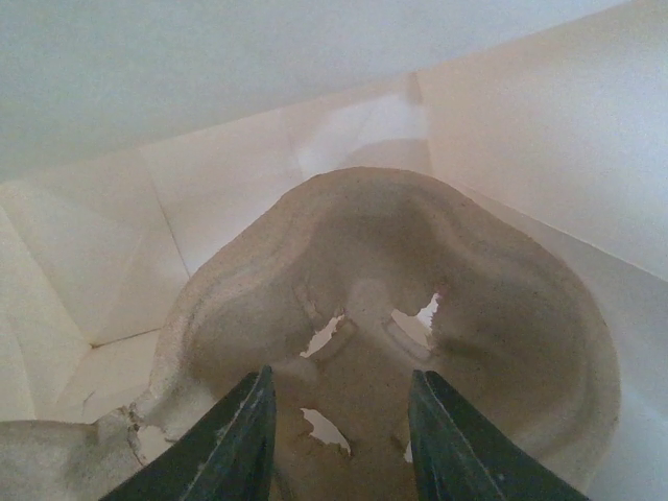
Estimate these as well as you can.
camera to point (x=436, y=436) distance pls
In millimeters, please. approx. 72 millimeters
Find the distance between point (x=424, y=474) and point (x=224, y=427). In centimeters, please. approx. 4.3 centimeters
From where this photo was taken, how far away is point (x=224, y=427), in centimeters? approx. 6.6 centimeters
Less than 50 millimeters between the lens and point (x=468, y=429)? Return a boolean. false
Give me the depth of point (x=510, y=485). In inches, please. approx. 2.0 inches
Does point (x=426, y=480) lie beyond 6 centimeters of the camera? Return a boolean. true
